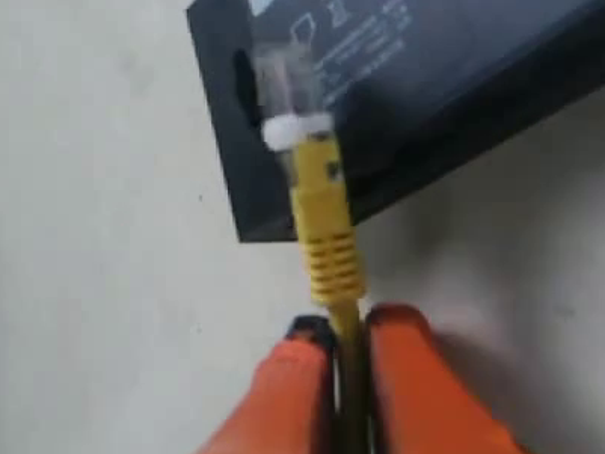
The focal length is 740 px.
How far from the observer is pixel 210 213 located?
194 millimetres

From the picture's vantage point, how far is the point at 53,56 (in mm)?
276

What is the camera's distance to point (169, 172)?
8.30 inches

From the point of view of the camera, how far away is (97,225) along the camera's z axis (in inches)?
9.67

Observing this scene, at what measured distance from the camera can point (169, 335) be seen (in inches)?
8.22

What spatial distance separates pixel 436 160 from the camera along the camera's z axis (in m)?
0.125

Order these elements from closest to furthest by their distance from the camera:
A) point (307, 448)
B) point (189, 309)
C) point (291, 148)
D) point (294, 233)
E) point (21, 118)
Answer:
point (307, 448)
point (291, 148)
point (294, 233)
point (189, 309)
point (21, 118)

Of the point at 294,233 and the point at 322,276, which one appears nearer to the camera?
the point at 322,276

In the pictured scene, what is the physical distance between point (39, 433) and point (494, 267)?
0.679ft

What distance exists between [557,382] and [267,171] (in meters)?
0.062

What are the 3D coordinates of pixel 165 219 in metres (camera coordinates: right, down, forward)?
(-0.038, -0.002, 0.212)

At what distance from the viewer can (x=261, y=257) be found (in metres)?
0.176

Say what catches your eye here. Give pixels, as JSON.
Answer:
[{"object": "clear plug", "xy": [284, 76]}, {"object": "cable", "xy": [325, 230]}]

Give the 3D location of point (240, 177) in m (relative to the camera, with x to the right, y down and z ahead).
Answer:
(-0.012, -0.010, 0.145)

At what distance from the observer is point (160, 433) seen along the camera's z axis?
0.211 m

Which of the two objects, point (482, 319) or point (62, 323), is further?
point (62, 323)

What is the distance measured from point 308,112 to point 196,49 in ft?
0.183
